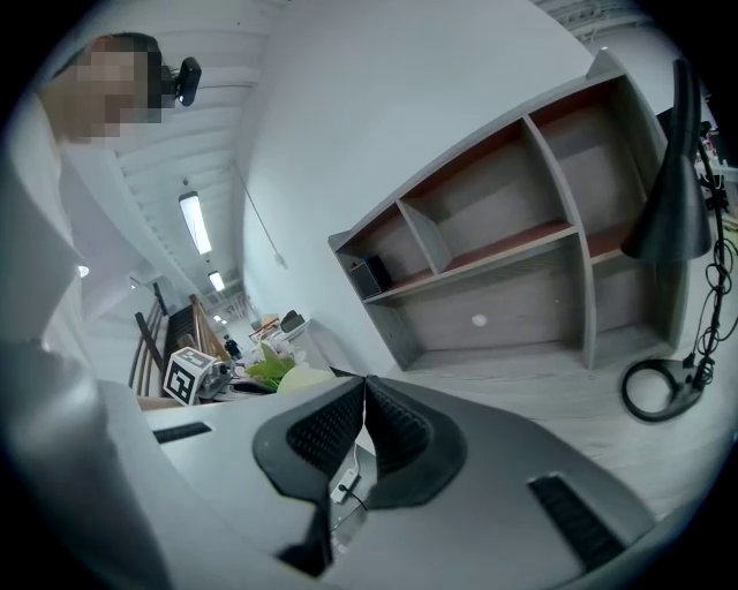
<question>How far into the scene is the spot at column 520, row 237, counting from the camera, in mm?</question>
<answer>288</answer>
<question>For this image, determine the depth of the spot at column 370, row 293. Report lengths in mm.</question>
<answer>577</answer>
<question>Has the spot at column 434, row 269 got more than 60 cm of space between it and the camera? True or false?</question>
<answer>False.</answer>
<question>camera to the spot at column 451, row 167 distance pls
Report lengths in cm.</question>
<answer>30.1</answer>
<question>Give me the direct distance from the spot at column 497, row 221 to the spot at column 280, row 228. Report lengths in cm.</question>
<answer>130.4</answer>
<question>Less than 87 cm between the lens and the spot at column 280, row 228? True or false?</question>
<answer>False.</answer>
